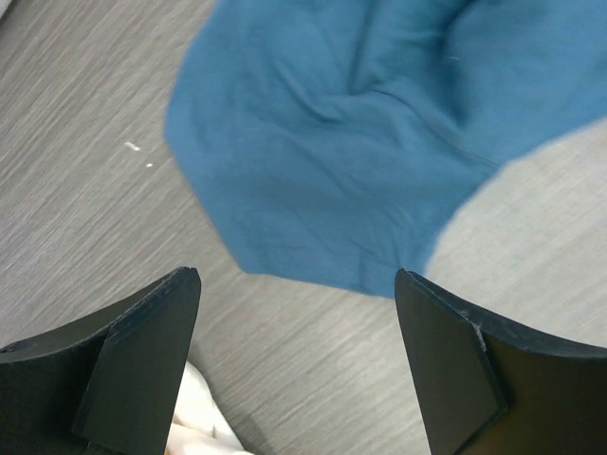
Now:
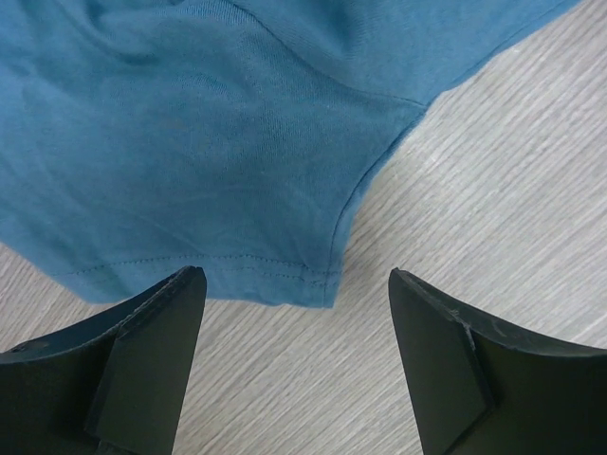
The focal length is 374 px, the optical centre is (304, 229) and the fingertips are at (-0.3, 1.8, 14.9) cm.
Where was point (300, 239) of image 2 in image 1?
[400, 248]
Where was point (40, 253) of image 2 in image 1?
[228, 229]
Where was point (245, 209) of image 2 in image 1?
[367, 221]
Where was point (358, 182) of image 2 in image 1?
[446, 212]
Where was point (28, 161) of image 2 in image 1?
[250, 167]
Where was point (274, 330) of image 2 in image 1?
[364, 317]
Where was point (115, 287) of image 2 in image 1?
[264, 262]
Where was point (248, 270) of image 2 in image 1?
[357, 266]
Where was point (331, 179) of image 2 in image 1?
[430, 208]
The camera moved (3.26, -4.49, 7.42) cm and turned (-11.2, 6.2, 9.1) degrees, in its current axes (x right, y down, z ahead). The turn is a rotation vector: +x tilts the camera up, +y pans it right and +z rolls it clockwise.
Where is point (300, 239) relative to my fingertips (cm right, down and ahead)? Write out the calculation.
In image 1: (400, 248)
Lens distortion: small
With the camera's turn undone = (400, 248) rotated by (11.2, -6.2, -9.1) degrees = (355, 163)
Shift in y = 163 - 239 = -76 px
Pixels from centre = 163 - 229 = -66 px
Depth = (focal length * move down - pixels from centre * move ahead) / shift = (374 * (-4.49) - (-66) * 7.42) / (-76) = (-1679.26 - (-489.72)) / (-76) = -1189.54 / (-76) = 15.7 cm
Right of the camera = (x - centre x) * depth / focal length = (300 - 304) * 15.7 / 374 = -0.2 cm
Down from the camera = (y - centre y) * depth / focal length = (239 - 229) * 15.7 / 374 = 0.4 cm
From the fingertips = (right, down, depth) - fingertips = (-0.2, 0.4, 15.7) - (-0.3, 1.8, 14.9) = (0.1, -1.4, 0.8) cm
If I closed now, would that point be between the fingertips? no
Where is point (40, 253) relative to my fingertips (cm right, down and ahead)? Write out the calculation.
In image 1: (228, 229)
Lens distortion: small
With the camera's turn undone = (228, 229) rotated by (11.2, -6.2, -9.1) degrees = (178, 170)
Shift in x = 178 - 40 = 138 px
Pixels from centre = 178 - 304 = -126 px
Depth = (focal length * move right - pixels from centre * move ahead) / shift = (374 * 3.26 - (-126) * 7.42) / 138 = (1219.24 - (-934.92)) / 138 = 2154.16 / 138 = 15.6 cm
Right of the camera ~ -11.2 cm
Down from the camera ~ 1.0 cm
From the fingertips = (right, down, depth) - fingertips = (-11.2, 1.0, 15.6) - (-0.3, 1.8, 14.9) = (-10.9, -0.8, 0.7) cm
If I closed now, would that point be between the fingertips? no
